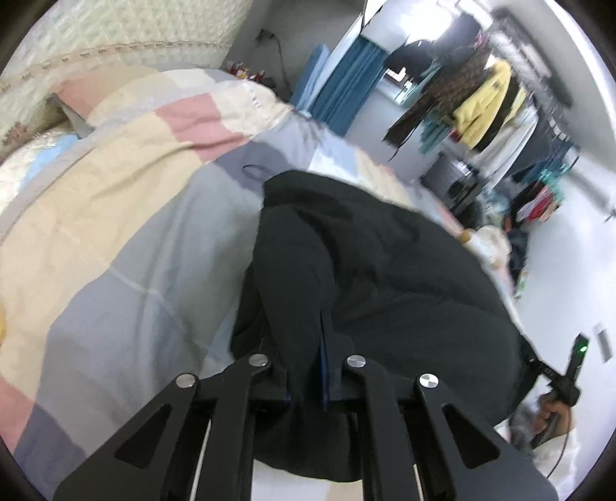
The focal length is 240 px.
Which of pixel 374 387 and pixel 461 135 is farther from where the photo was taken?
pixel 461 135

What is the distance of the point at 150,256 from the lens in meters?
0.21

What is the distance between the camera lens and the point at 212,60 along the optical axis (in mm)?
699

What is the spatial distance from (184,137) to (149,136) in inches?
3.02

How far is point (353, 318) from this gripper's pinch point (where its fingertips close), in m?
0.03

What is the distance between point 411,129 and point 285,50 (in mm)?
928

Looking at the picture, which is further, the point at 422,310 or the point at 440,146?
the point at 440,146

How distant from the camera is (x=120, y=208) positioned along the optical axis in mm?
214

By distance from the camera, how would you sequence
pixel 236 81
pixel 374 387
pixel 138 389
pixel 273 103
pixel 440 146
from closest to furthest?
1. pixel 374 387
2. pixel 138 389
3. pixel 236 81
4. pixel 273 103
5. pixel 440 146

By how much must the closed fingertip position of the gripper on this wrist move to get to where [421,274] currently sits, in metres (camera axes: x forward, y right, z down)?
(0.043, 0.093, -0.018)

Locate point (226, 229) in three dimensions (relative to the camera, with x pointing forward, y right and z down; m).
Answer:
(0.284, -0.098, -0.031)

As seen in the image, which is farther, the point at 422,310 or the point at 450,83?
the point at 450,83

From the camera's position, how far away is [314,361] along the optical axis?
0.302 ft

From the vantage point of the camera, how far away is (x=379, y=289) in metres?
0.16

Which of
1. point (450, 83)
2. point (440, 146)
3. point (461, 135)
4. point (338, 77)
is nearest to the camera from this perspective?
point (450, 83)

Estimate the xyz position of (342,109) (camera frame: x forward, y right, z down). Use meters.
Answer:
(1.836, 0.334, -1.304)

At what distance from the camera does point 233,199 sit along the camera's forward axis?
0.33 meters

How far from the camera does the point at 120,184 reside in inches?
8.89

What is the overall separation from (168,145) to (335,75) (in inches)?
76.87

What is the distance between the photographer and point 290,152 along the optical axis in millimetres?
546

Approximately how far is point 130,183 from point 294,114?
29.20 inches

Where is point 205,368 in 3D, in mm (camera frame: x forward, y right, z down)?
(171, -85, 97)

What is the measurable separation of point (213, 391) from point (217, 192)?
30.1 centimetres

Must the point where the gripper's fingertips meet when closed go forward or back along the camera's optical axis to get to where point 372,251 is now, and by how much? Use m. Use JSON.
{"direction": "forward", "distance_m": 0.043}

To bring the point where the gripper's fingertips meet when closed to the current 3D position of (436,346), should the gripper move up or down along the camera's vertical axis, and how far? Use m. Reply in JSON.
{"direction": "down", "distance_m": 0.028}

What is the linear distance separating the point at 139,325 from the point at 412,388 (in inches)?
8.01

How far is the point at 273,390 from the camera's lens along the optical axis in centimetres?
6.7
